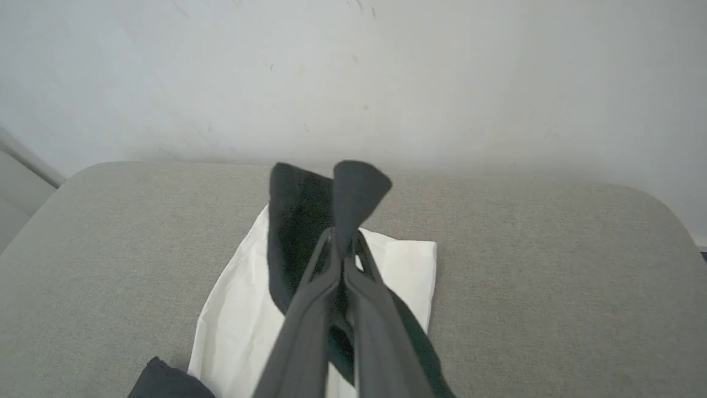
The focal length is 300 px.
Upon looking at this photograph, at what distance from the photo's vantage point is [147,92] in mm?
600

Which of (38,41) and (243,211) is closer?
(243,211)

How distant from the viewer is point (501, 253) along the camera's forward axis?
36.0cm

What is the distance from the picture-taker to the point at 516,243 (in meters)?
0.369

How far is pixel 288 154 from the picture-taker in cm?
65.3

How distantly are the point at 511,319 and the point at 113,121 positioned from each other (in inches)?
35.88

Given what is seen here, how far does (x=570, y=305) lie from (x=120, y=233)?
620 mm

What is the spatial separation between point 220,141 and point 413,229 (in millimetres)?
504

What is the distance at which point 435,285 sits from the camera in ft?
1.113

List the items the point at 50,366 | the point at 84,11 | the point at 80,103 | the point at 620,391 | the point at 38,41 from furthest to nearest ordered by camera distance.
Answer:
the point at 80,103 → the point at 38,41 → the point at 84,11 → the point at 50,366 → the point at 620,391

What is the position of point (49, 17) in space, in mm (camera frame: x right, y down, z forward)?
(-561, -337, 496)

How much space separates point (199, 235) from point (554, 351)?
454mm

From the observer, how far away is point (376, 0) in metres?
0.379

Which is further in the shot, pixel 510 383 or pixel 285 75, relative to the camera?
pixel 285 75

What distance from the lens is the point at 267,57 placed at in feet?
1.558

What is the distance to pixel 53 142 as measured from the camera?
85.5 centimetres

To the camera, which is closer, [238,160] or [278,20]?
[278,20]

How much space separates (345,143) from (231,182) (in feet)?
0.748

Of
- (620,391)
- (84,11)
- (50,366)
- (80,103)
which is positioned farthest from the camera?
(80,103)

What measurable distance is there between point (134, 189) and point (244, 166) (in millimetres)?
213

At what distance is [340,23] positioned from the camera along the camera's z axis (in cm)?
41.1

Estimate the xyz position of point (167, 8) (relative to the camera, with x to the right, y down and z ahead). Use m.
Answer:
(-0.291, -0.299, 0.442)

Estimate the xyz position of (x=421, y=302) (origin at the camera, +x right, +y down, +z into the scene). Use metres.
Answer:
(0.071, 0.110, 0.317)
